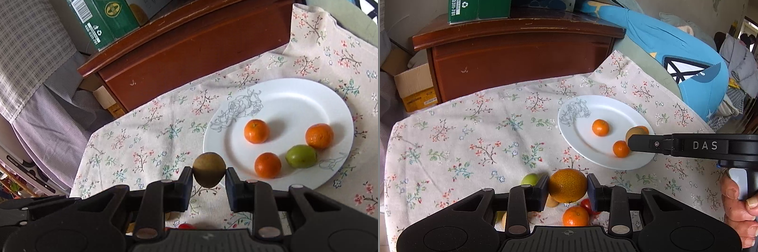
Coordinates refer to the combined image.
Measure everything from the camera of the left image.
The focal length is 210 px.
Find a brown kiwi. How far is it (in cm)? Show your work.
Position in the image: (208, 169)
Edges: (196, 181), (220, 157)
Size in pixels = sqrt((220 - 196)**2 + (181 - 157)**2) = 34 px
Real size ~ 2.5 cm
Depth = focal length * real size / size in pixels = 210 * 2.5 / 34 = 15.4 cm
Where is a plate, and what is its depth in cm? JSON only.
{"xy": [294, 91], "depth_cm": 30.3}
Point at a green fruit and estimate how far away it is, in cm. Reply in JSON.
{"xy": [300, 155], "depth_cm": 20.6}
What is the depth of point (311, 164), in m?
0.20
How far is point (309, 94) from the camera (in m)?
0.28
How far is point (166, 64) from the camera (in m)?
0.41
